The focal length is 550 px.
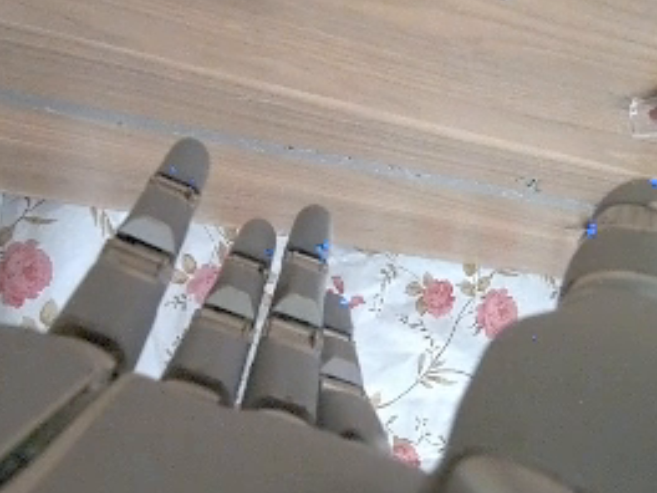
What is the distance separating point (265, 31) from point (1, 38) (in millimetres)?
141

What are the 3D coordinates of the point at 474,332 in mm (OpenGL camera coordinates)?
(197, -109, -742)

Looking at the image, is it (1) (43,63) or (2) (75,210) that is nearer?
(1) (43,63)

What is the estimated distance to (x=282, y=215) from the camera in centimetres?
58.0

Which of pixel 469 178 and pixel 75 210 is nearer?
pixel 469 178

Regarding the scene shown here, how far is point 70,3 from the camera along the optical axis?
0.261 m

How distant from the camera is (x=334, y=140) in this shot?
38.7 centimetres

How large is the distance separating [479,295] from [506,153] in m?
0.393

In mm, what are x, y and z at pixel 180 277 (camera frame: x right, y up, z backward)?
(-173, -35, -650)

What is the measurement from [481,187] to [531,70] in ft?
0.570

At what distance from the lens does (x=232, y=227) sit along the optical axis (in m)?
0.650

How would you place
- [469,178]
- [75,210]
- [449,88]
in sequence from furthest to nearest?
[75,210]
[469,178]
[449,88]

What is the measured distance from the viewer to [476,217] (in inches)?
21.09

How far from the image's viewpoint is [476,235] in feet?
1.968

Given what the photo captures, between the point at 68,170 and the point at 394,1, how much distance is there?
35.6cm

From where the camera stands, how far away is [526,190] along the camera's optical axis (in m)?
0.450

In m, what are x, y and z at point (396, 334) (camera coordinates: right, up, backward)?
(0.089, -0.108, -0.712)

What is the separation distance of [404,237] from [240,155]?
0.867 feet

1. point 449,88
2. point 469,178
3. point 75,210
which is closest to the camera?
point 449,88

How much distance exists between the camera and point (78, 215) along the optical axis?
2.004 feet

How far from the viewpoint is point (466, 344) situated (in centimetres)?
73.6

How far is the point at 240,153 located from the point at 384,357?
1.215 ft
